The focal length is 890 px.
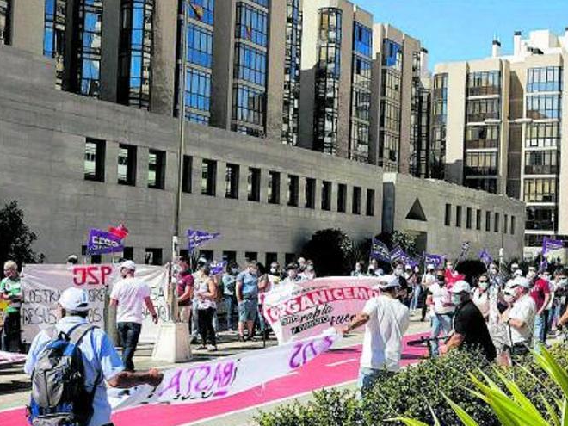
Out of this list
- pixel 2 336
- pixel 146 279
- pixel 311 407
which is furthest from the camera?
pixel 146 279

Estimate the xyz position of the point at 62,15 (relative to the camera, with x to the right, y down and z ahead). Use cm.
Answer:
(-1177, -1052, 4753)

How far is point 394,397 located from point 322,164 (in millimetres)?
47081

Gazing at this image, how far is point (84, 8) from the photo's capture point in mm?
49746

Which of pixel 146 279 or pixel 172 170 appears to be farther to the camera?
pixel 172 170

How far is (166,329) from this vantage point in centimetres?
1724

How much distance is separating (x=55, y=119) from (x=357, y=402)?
93.5 feet

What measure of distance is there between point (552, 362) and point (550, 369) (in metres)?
0.05

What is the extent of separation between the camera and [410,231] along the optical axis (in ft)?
209

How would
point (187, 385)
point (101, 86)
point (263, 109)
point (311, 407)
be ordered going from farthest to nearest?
point (263, 109) > point (101, 86) > point (187, 385) > point (311, 407)

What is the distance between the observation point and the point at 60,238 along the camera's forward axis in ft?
108

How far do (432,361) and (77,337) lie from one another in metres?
3.17

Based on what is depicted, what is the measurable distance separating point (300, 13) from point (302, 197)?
2430 cm

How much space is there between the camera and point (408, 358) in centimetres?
1785

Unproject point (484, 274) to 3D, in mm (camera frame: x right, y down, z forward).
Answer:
(4511, 1397, 20063)

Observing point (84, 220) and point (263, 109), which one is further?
point (263, 109)

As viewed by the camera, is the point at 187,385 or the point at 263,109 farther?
the point at 263,109

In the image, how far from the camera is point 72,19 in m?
49.8

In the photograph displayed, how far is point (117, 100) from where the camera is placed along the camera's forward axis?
51449 millimetres

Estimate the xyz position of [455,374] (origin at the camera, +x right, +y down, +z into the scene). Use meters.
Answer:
(1.38, 1.30, 7.18)

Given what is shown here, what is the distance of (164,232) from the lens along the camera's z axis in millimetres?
39652

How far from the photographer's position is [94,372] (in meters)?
6.08

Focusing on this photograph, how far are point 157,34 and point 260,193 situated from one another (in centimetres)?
1192
